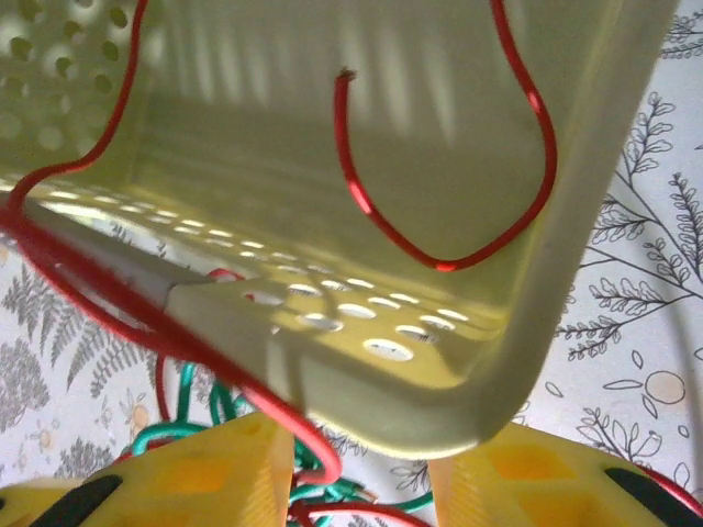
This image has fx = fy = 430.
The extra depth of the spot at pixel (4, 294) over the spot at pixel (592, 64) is 13.8 centimeters.
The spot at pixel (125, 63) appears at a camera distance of 19.0 centimeters.
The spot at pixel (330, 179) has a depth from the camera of 16.0 centimeters.
